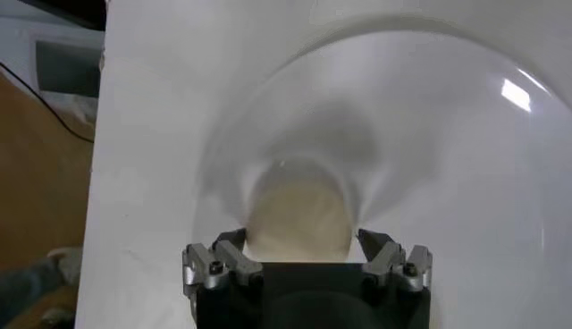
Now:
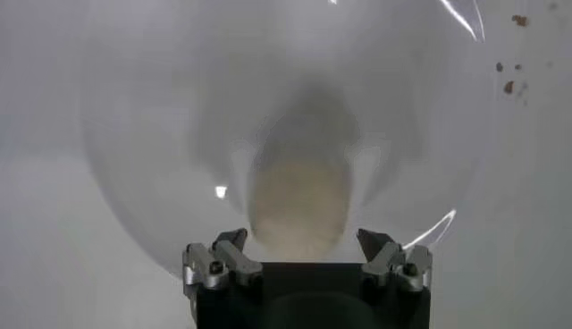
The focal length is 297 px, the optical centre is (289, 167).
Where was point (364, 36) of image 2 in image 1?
[466, 175]
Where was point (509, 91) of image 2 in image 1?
out of view
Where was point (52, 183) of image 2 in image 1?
[147, 288]
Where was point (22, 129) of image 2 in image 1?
[129, 235]
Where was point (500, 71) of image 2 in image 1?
out of view
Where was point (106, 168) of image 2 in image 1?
hidden
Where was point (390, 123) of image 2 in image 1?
[486, 263]
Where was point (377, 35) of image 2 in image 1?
[481, 175]
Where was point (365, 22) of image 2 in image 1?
[470, 162]
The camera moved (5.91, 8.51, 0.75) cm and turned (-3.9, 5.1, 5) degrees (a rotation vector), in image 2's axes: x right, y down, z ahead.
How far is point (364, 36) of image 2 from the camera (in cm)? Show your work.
In image 1: (466, 175)
Lens distortion: small
With the camera's turn undone = (466, 175) rotated by (3.9, -5.1, -5) degrees = (431, 141)
Shift in y = 141 − 36 = 105 px
Pixels from centre = 141 − 167 = -26 px
Depth = (focal length × move down − pixels from centre × move ahead) / shift = (297 × 8.51 − (-26) × 0.75) / 105 = (2527.47 − (-19.5)) / 105 = 2546.97 / 105 = 24.3 cm
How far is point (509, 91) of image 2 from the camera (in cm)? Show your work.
In image 1: out of view, so can't triangulate
Depth ≈ 26.1 cm
